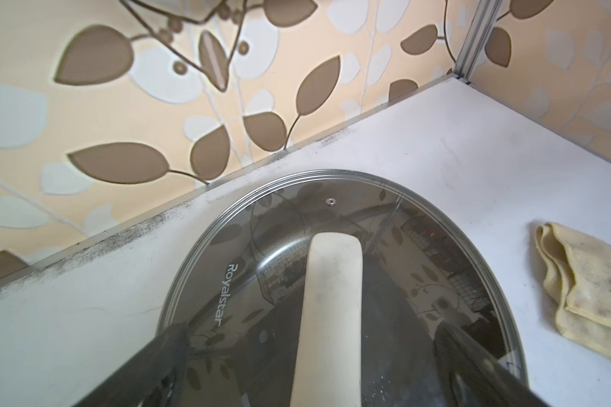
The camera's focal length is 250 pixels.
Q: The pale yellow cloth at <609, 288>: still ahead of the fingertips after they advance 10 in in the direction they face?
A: No.
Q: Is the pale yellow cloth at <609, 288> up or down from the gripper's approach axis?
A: Down.
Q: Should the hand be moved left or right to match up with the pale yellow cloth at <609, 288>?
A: Right.
